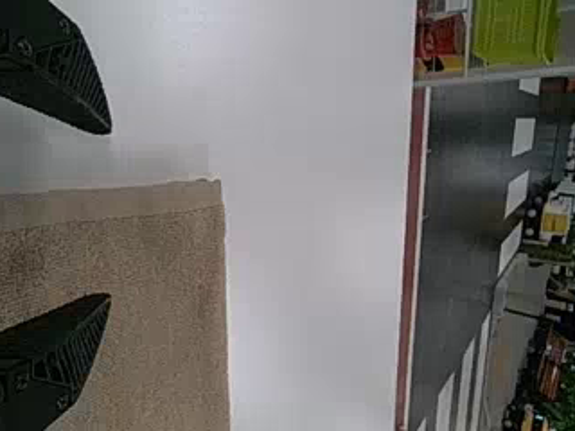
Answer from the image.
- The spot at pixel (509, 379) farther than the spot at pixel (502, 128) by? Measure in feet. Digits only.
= 8.2
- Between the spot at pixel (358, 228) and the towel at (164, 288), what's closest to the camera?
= towel at (164, 288)
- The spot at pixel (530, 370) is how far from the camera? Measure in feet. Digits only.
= 28.4
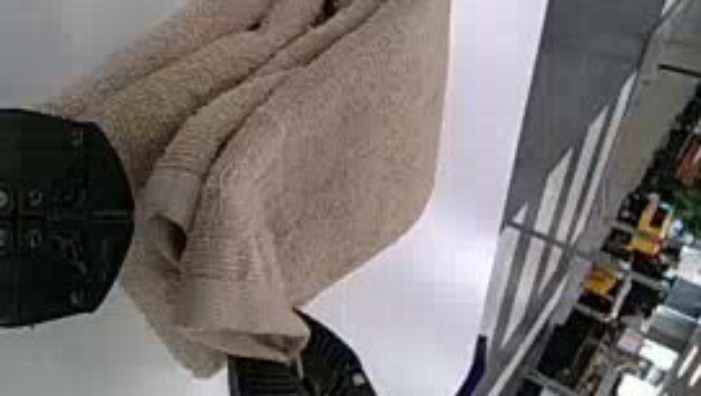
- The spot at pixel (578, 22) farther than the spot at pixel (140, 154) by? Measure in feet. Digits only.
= 10.9
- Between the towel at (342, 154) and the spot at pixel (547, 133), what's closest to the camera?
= towel at (342, 154)
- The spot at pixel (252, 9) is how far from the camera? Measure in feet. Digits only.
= 0.8
